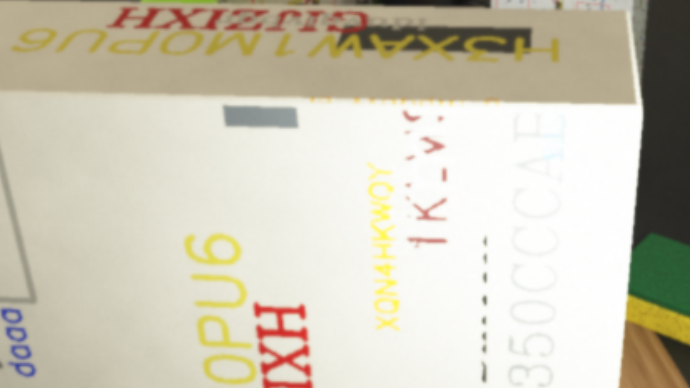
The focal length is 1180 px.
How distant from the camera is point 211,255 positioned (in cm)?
29.8

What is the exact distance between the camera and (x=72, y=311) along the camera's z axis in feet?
1.034

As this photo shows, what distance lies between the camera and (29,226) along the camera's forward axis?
0.302 m

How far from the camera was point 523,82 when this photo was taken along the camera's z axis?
27.3cm

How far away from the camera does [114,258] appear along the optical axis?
0.304 metres

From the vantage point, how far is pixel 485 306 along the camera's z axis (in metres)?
0.294

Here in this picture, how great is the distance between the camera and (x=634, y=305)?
644 millimetres

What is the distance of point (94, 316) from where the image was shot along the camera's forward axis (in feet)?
1.033
